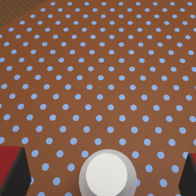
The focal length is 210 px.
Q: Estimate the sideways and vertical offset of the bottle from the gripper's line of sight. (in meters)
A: right 0.000 m, down 0.048 m
